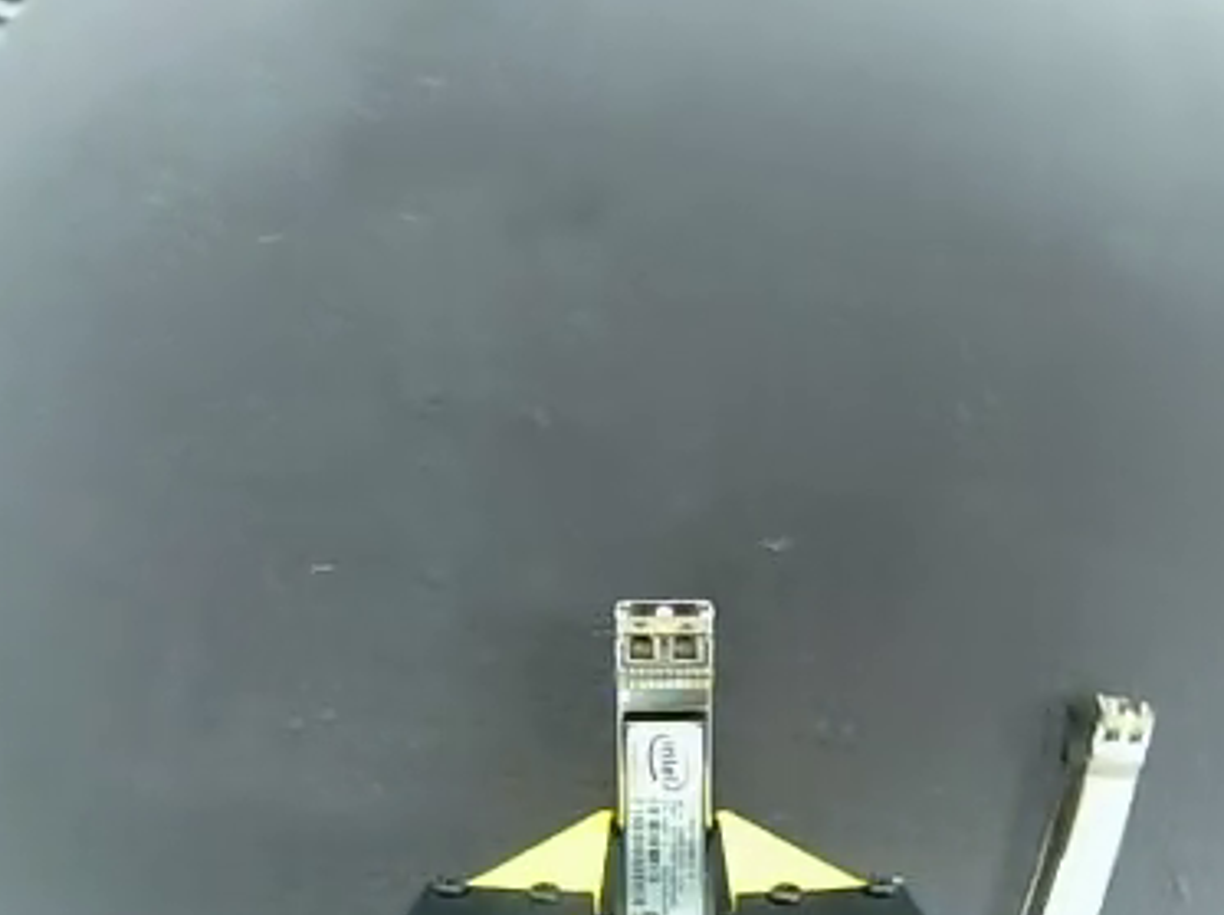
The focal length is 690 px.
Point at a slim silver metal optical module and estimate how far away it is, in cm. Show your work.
Position in the image: (664, 634)
Endpoints: (618, 775), (710, 775)
Size in the image = 710 - 618 = 92 px
Real size ≈ 1.4 cm
Distance = focal length · real size / size in the image = 690 · 1.4 / 92 = 10.5 cm
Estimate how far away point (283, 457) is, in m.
0.119
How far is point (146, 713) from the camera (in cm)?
11.3
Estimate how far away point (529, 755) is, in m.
0.115
